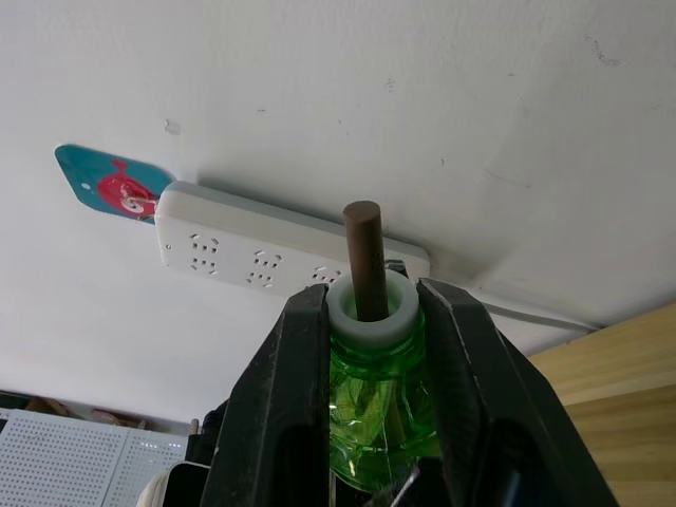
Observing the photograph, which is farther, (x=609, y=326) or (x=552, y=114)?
(x=609, y=326)

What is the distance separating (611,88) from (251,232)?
0.197 metres

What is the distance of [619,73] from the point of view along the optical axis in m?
0.166

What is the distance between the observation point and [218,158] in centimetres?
24.8

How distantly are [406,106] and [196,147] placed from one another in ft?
0.411

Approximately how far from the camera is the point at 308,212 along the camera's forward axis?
0.276 meters

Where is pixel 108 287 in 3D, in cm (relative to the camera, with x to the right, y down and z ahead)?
(-23.2, 3.8, 41.2)

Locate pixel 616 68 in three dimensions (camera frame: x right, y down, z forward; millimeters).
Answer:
(112, -74, 165)

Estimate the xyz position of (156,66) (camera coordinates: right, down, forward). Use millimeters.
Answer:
(-90, -92, 202)

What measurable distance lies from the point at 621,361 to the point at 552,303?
75 millimetres

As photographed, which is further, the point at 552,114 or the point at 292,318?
the point at 552,114

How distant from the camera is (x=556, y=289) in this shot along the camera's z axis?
0.315 metres

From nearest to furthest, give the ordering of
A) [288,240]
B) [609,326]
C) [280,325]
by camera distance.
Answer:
[280,325] < [288,240] < [609,326]

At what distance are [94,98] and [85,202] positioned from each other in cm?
10.6

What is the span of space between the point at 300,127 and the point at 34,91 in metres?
0.153

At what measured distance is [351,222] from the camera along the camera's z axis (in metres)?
0.078

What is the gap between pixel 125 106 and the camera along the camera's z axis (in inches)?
8.90

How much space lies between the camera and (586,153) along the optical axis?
0.199m

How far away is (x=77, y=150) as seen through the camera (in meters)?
0.261

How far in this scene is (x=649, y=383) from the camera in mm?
308

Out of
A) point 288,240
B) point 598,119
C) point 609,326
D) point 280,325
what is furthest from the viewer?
point 609,326

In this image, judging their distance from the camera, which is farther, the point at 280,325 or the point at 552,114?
the point at 552,114

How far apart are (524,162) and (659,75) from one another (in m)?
0.063
